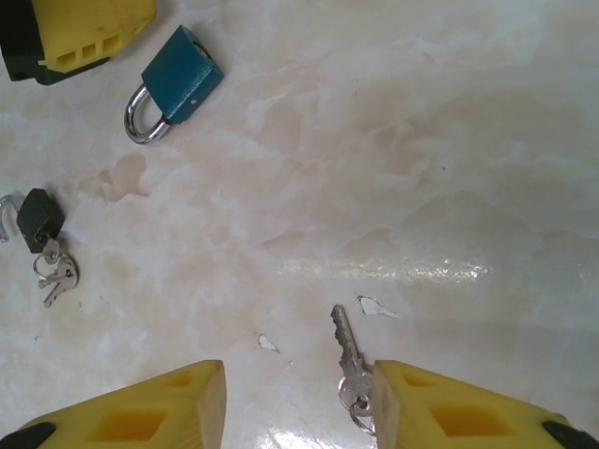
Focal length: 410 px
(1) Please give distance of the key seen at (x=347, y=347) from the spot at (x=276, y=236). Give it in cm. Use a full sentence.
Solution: As the crow flies, the key seen at (x=347, y=347) to the spot at (x=276, y=236) is 5.6 centimetres.
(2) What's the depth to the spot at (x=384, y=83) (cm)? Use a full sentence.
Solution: The range from the camera to the spot at (x=384, y=83) is 16.5 centimetres.
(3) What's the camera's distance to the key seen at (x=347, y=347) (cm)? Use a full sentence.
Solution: The depth at the key seen at (x=347, y=347) is 16.3 centimetres.
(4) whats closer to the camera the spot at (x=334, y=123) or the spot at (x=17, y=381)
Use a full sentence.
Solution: Comparing the spot at (x=334, y=123) with the spot at (x=17, y=381), the nearer to the camera is the spot at (x=334, y=123).
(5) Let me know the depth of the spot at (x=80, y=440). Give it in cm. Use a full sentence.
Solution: The camera sees the spot at (x=80, y=440) at a depth of 6.0 centimetres.
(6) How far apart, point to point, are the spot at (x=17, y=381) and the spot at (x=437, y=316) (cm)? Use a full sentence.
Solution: The segment joining the spot at (x=17, y=381) and the spot at (x=437, y=316) has a length of 27.6 centimetres.
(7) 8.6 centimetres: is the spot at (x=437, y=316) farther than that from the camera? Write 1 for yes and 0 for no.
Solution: 1
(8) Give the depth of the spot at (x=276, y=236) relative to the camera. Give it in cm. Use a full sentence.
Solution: The estimated depth of the spot at (x=276, y=236) from the camera is 18.3 centimetres.
